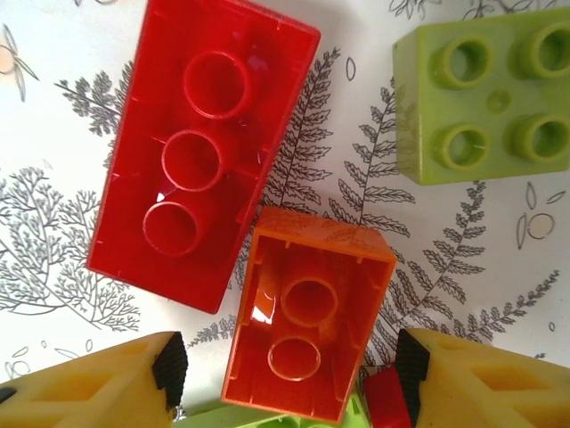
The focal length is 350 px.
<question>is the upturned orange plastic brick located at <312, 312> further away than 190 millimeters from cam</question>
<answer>no</answer>
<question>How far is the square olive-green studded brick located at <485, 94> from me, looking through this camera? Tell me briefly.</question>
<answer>About 68 millimeters from the camera.</answer>
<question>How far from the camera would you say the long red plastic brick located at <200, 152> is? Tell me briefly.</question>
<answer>Close to 78 millimeters.</answer>
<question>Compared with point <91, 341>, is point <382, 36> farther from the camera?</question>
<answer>no</answer>
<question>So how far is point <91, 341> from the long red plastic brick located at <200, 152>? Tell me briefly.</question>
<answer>Around 78 millimeters.</answer>
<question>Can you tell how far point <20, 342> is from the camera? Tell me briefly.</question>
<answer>It's 113 millimeters away.</answer>
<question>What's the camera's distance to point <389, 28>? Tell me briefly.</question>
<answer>Roughly 83 millimeters.</answer>
